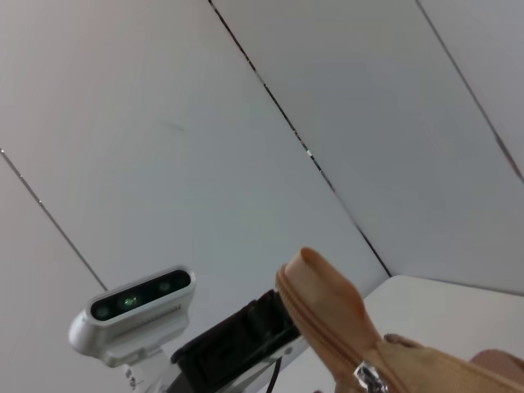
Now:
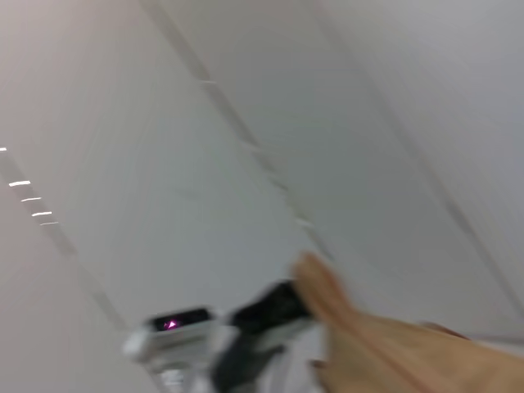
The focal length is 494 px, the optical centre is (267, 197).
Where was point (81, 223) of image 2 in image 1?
[45, 167]
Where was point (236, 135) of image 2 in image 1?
[224, 56]
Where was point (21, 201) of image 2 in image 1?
out of view
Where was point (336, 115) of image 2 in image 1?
[345, 25]
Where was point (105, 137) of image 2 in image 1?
[66, 63]
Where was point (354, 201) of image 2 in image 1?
[366, 134]
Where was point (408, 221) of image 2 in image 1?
[433, 159]
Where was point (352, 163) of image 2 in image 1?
[365, 88]
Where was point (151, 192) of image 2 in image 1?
[126, 128]
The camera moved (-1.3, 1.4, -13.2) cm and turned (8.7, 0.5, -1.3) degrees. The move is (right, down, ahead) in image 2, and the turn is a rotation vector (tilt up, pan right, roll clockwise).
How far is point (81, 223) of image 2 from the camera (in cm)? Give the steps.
Same point in image 1: (45, 167)
Lens distortion: small
Without the rotation = (45, 167) rotated by (-8.7, -0.5, 1.3) degrees = (39, 237)
Parallax in x = 39 - 81 = -42 px
Pixels from centre = 39 - 267 = -228 px
Depth = (focal length × move right - pixels from centre × move ahead) / parallax = (494 × (-1.3) - (-228) × (-13.2)) / (-42) = (-642.2 - 3009.6) / (-42) = -3651.8 / (-42) = 86.9 cm
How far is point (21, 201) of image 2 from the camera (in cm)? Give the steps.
Same point in image 1: out of view, so can't triangulate
Depth by eye ≈ 85.7 cm
